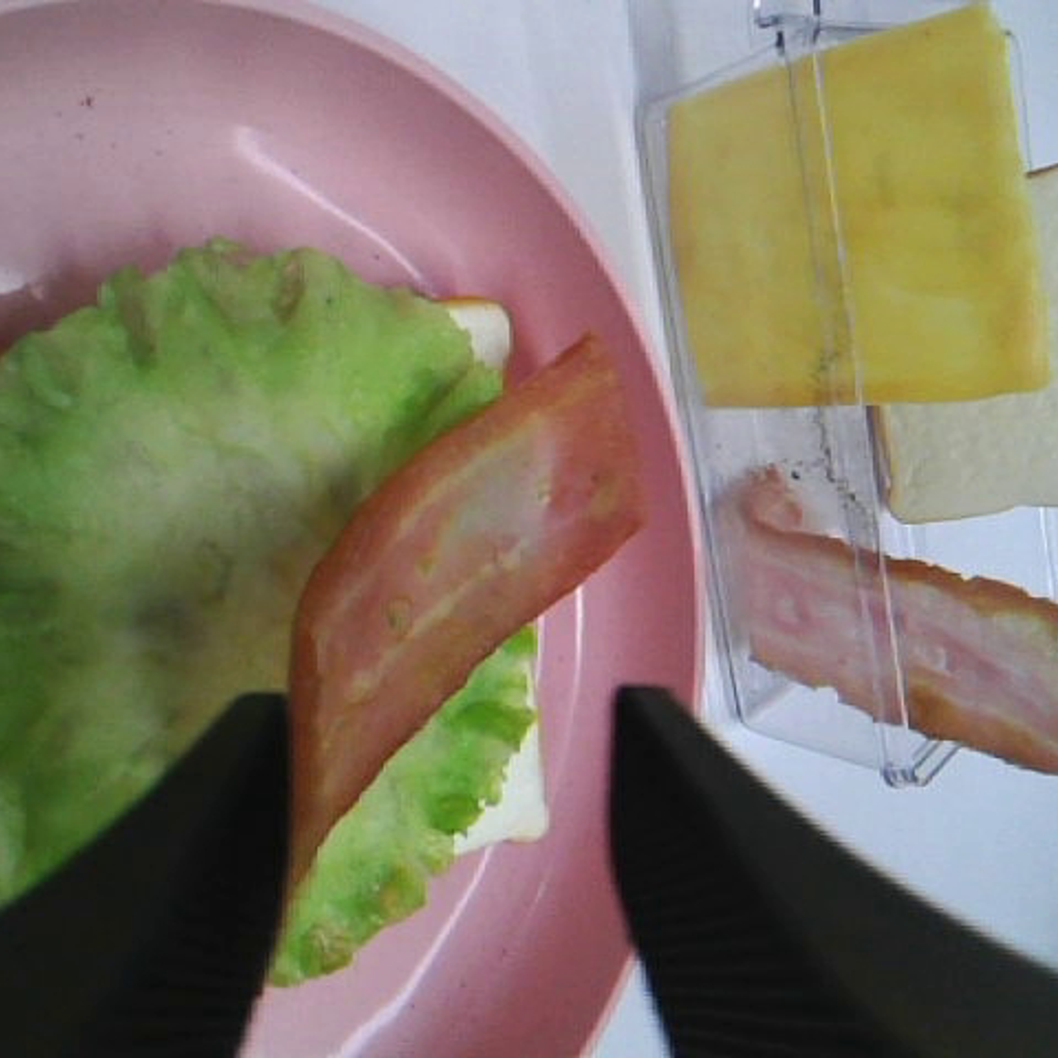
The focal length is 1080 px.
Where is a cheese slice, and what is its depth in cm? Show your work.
Location: (893, 287)
Opposite edges: (673, 244), (1026, 193)
Size in the image = √((1026 − 673)² + (244 − 193)²) = 357 px
Physical size ≈ 8.4 cm
Distance = focal length × physical size ÷ size in the image = 1080 × 8.4 ÷ 357 = 25.4 cm
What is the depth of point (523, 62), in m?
0.25
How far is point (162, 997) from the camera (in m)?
0.07
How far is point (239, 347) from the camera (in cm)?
16.6
